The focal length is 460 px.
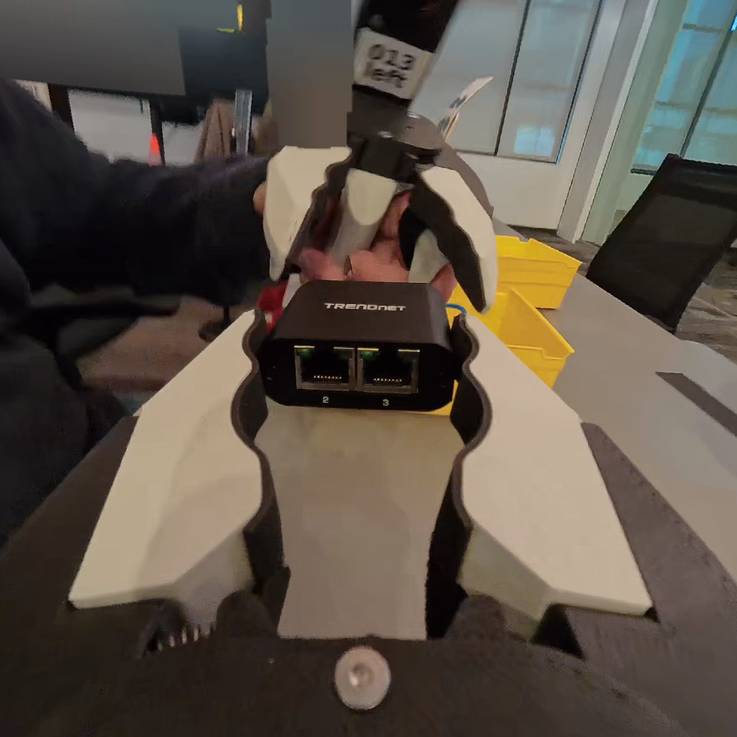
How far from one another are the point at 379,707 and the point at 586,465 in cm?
5.4

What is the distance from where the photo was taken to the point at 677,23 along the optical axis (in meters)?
4.269

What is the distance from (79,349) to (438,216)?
969mm

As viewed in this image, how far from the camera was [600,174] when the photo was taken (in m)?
4.917

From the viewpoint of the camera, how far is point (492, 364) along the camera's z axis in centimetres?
10.8

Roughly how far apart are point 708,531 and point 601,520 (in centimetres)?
46.2

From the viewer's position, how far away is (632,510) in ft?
0.245

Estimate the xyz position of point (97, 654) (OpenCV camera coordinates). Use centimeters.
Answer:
(-3.2, 3.4, 5.5)

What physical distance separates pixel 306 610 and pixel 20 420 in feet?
0.688

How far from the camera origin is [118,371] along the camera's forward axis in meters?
1.806

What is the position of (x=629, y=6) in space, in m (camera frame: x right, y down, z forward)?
(2.450, -3.423, 4.329)

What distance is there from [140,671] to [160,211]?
416 mm

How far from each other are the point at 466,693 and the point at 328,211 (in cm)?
24.4

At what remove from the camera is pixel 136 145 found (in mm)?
4564

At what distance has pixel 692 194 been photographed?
52.20 inches

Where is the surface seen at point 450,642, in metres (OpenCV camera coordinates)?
(0.009, 0.031, 0.054)

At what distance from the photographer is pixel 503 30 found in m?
4.501

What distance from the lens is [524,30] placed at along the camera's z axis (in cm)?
451.1
